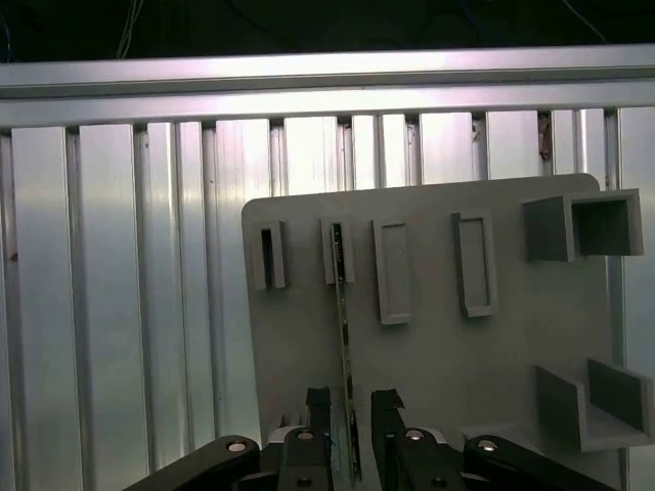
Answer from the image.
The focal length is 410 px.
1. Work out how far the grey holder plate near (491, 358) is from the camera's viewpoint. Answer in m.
Somewhere near 0.231 metres.
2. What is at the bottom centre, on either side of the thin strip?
Black gripper fingers
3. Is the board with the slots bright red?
No, it's grey
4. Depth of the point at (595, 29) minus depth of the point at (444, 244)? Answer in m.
0.851 metres farther.
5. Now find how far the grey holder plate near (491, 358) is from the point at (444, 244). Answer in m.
Just about 0.071 metres.
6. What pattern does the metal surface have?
Parallel grooves
